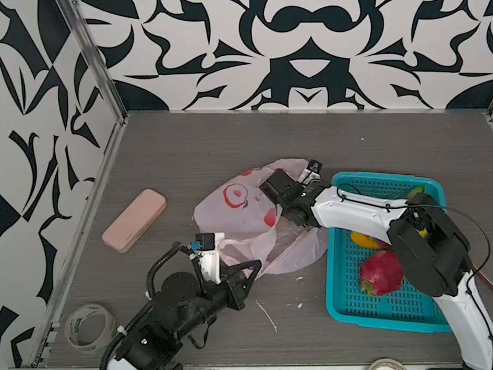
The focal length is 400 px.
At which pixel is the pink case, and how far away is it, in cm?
(148, 205), 99.1 cm
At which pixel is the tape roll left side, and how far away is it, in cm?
(80, 312), 81.4 cm
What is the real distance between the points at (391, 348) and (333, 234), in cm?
25.4
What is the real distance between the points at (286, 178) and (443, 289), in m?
0.355
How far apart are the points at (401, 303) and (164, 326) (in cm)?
50.3
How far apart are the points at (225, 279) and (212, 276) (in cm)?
3.4
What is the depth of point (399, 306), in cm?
86.1
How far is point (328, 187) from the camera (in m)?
0.729
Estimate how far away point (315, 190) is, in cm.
74.8
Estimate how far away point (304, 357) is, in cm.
79.6
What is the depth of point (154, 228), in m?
0.986
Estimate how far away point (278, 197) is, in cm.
78.8
